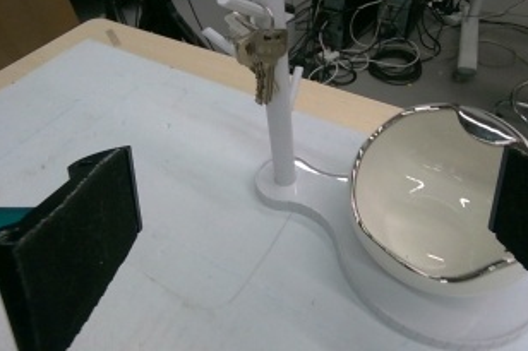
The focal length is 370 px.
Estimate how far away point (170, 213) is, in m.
0.361
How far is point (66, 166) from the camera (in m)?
0.416
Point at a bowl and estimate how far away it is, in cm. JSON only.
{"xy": [424, 175], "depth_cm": 31.0}
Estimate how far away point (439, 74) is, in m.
1.548
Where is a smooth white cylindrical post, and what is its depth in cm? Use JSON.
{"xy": [283, 137], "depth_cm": 31.5}
